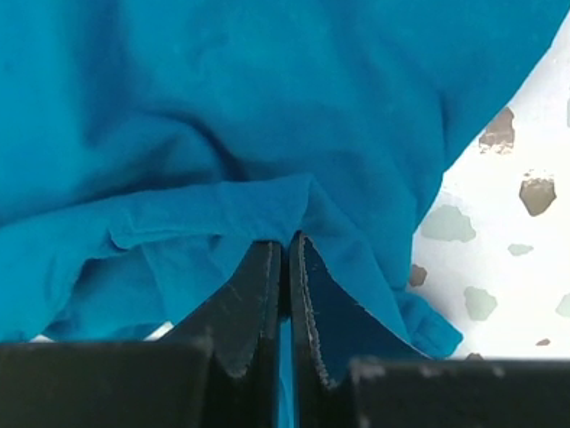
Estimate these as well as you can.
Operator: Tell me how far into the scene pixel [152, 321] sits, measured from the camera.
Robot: It's roughly 22.3 cm from the lens.
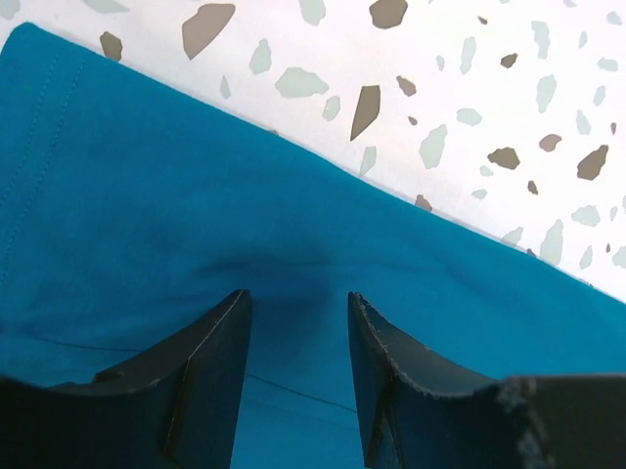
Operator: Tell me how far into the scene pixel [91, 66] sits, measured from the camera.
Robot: It's roughly 13.7 cm from the lens.
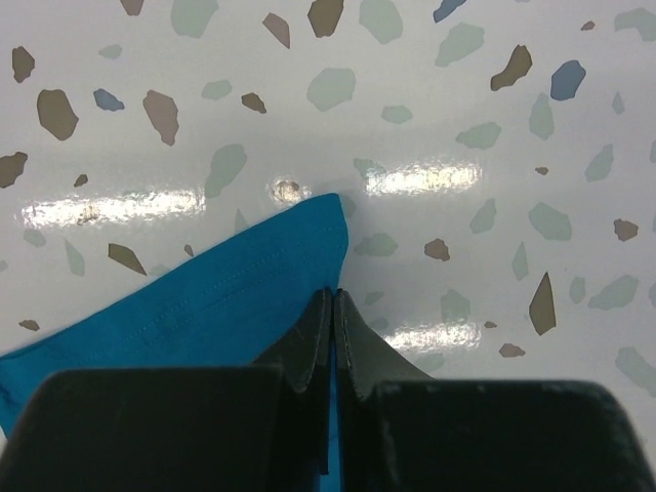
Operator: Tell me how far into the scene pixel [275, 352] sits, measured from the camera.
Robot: It's roughly 8.9 cm from the lens.
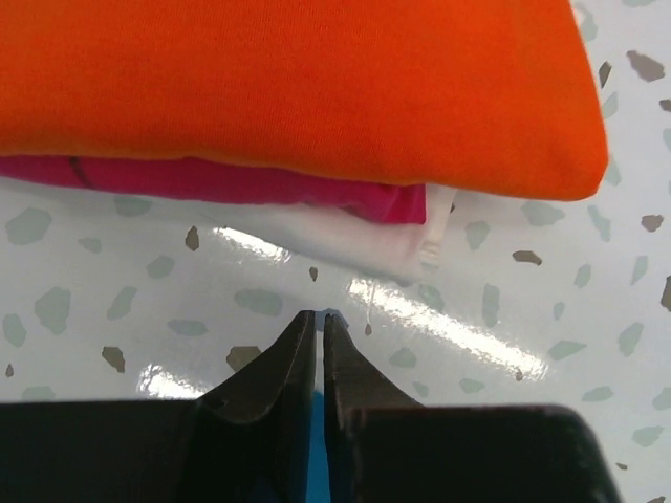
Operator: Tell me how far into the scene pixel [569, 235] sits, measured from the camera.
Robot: It's roughly 19.0 cm from the lens.
